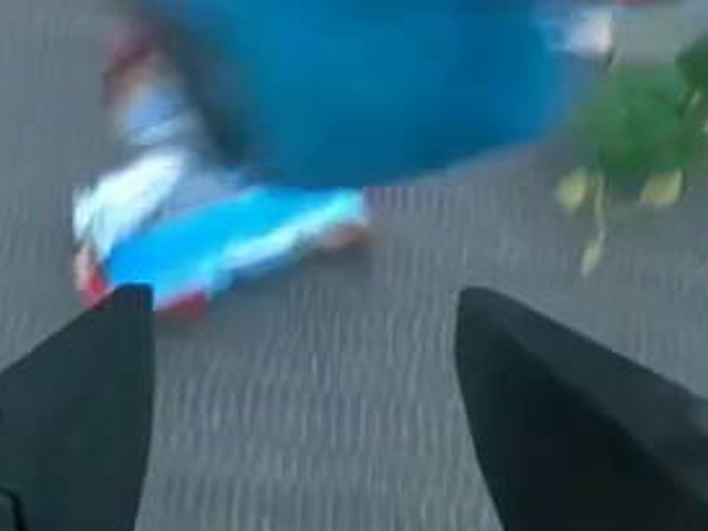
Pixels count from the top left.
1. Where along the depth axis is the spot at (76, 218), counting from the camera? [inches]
12.3 inches
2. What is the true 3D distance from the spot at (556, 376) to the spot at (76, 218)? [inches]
10.3 inches
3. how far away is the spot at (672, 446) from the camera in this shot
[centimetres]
7.2 centimetres
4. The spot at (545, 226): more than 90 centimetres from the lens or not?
no
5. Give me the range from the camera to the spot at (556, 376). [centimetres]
8.6 centimetres
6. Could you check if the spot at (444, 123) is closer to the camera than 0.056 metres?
no
